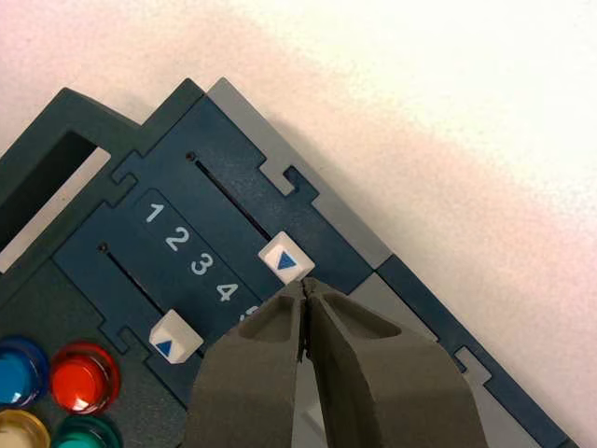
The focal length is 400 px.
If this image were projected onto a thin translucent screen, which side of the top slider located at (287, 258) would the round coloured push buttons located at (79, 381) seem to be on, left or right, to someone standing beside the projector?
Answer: left
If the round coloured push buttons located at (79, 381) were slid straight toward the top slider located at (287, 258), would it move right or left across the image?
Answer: right
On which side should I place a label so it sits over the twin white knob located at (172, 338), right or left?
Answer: left
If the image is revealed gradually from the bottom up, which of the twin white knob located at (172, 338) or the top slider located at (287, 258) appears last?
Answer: the top slider
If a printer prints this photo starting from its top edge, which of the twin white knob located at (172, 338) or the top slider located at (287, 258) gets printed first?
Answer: the top slider
